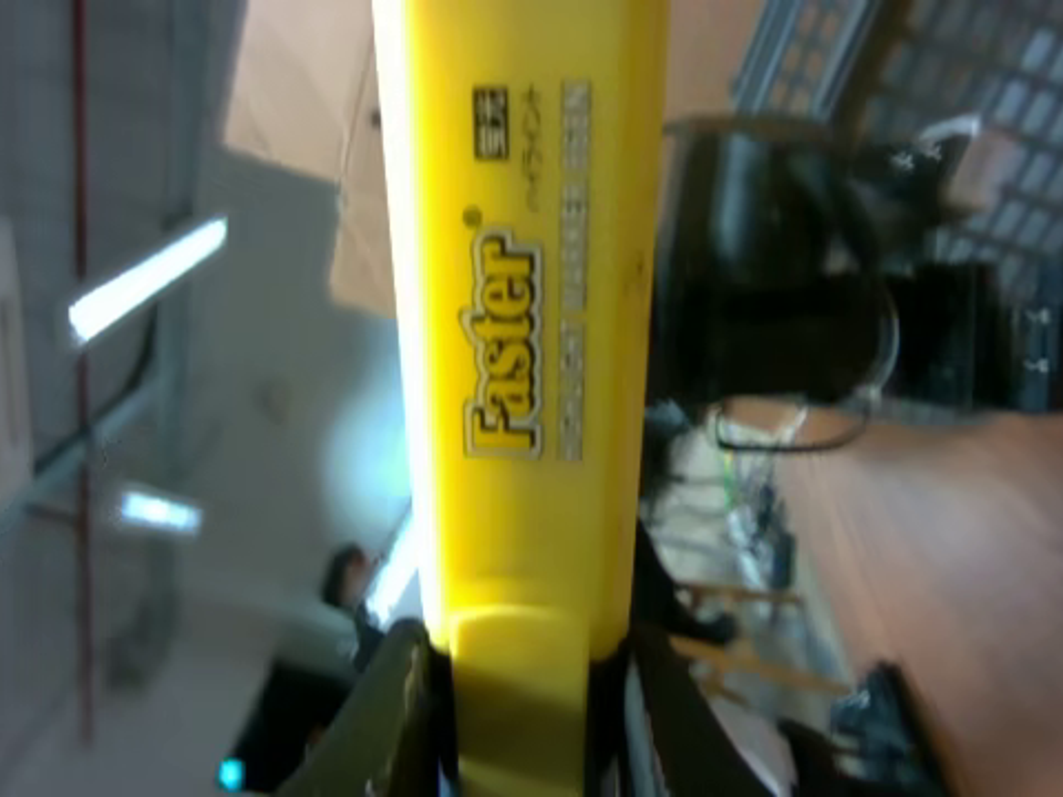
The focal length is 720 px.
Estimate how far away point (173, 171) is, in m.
3.69
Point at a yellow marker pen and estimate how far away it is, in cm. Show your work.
Pixel: (512, 333)
Endpoints: (406, 397), (643, 397)
Apparent size = 643 - 406 = 237 px
Real size ~ 2.4 cm
Distance = focal length * real size / apparent size = 720 * 2.4 / 237 = 7.3 cm
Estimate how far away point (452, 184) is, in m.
0.06
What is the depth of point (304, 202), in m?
4.09
